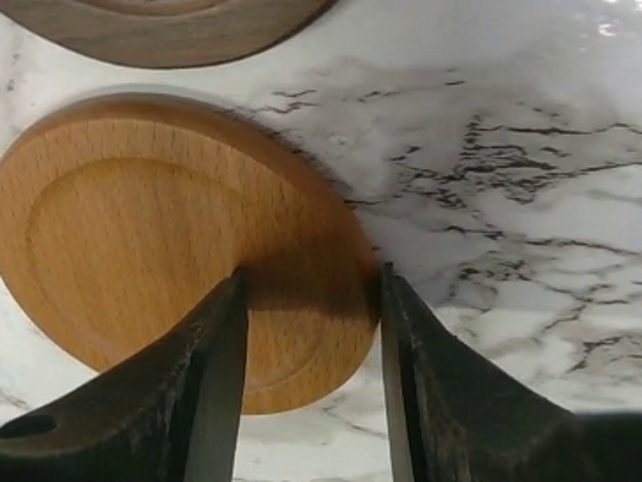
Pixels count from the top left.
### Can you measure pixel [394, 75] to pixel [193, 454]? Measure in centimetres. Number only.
6.8

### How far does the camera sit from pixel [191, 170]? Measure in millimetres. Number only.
134

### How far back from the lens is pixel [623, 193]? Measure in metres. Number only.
0.122

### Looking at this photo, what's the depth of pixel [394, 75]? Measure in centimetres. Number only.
11.7

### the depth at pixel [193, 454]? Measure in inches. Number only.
3.7

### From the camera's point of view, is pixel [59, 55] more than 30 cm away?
No

